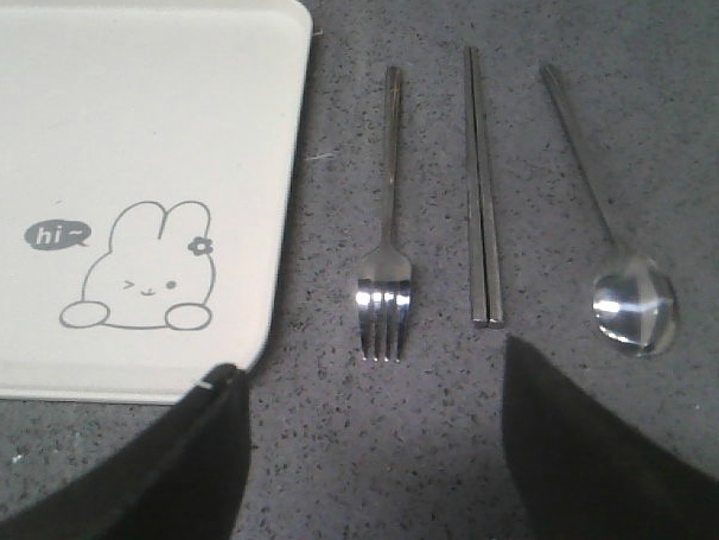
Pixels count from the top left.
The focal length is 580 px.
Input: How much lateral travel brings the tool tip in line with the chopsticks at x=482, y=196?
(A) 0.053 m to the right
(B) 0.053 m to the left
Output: (A)
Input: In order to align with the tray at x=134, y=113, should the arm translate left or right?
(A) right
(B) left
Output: (B)
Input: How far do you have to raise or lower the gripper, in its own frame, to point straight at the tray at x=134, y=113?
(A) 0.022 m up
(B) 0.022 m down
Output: (A)
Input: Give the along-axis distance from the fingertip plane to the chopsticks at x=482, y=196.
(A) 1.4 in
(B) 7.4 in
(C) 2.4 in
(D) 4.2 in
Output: (B)
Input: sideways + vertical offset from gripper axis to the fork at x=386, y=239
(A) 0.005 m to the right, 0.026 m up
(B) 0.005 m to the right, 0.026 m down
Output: (B)
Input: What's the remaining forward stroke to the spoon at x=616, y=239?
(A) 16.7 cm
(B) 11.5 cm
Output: (A)
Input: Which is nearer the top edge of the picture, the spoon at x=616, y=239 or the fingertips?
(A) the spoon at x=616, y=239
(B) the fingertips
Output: (A)
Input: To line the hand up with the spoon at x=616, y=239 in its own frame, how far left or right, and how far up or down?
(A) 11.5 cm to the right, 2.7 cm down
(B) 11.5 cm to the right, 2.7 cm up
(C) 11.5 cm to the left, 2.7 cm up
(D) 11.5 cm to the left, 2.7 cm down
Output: (A)
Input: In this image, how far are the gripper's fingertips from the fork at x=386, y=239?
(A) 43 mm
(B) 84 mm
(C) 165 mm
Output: (C)
